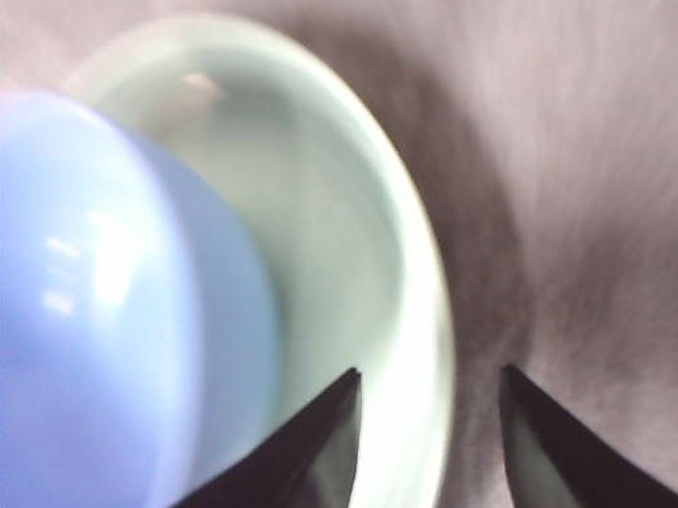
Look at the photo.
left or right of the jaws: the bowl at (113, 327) Left.
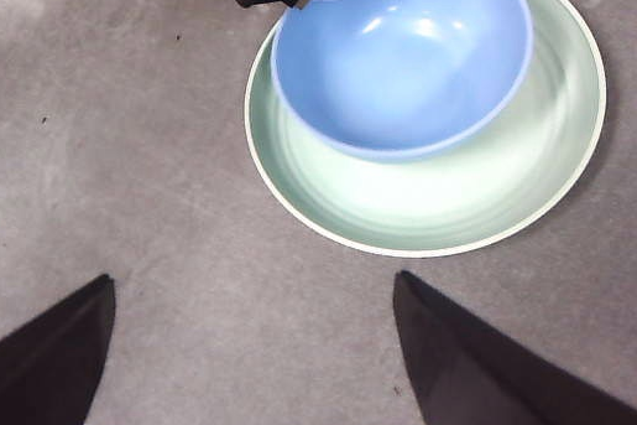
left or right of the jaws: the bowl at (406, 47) Right.
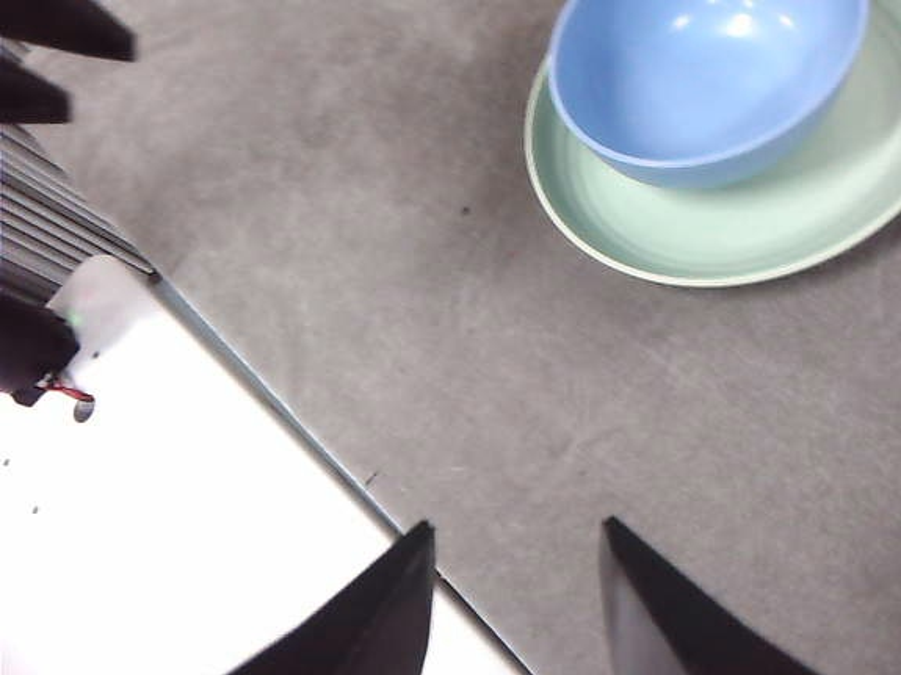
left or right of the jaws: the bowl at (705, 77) Right.
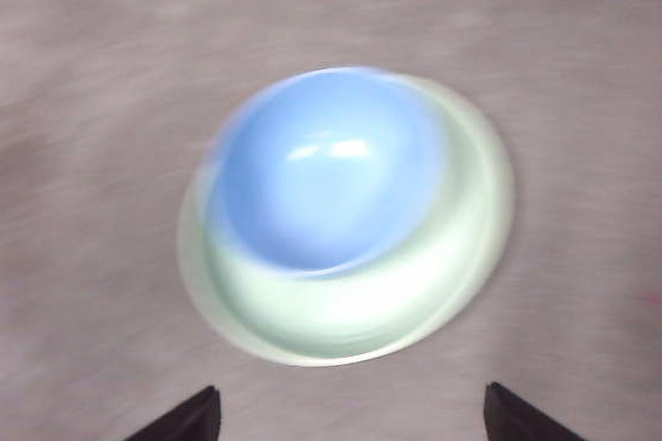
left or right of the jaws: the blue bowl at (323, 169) Left.
